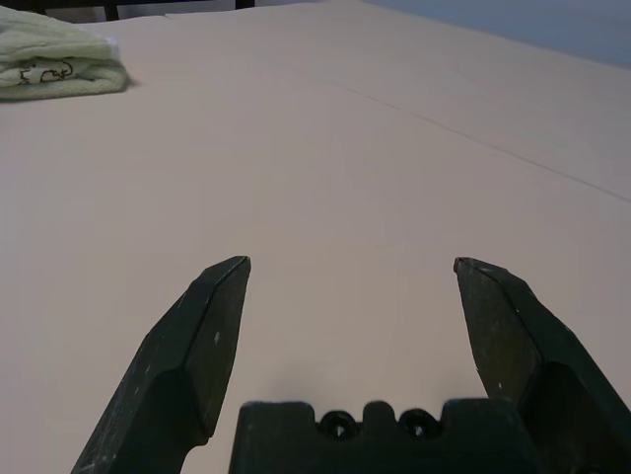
The range from the camera to the towel at pixel [55, 59] is 392 mm.
Relative to the camera, the point at [457, 449] sits at a depth of 57 mm.
The point at [420, 172] is at a depth of 364 mm.
